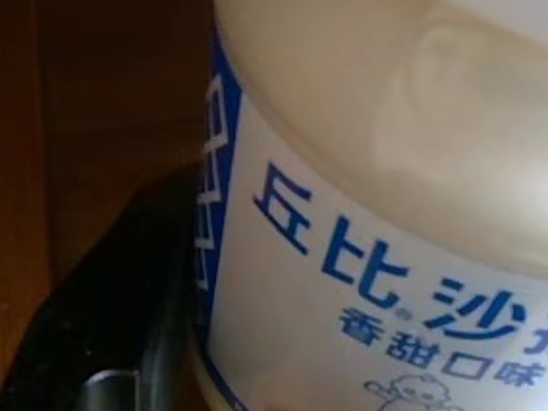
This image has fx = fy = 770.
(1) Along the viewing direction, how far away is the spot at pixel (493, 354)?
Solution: About 6.4 centimetres.
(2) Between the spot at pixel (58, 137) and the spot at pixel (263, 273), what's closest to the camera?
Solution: It's the spot at pixel (263, 273).
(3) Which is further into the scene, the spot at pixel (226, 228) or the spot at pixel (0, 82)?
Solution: The spot at pixel (0, 82) is more distant.
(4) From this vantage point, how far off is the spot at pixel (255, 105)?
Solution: Roughly 6.0 centimetres from the viewpoint.
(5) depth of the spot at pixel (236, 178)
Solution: 6.6 centimetres from the camera.
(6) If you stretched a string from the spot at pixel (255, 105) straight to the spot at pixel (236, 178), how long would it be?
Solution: About 0.8 centimetres, straight-line.
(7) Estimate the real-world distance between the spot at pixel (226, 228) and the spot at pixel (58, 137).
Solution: ~8.3 centimetres
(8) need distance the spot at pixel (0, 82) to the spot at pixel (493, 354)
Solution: The distance is about 12.0 centimetres.
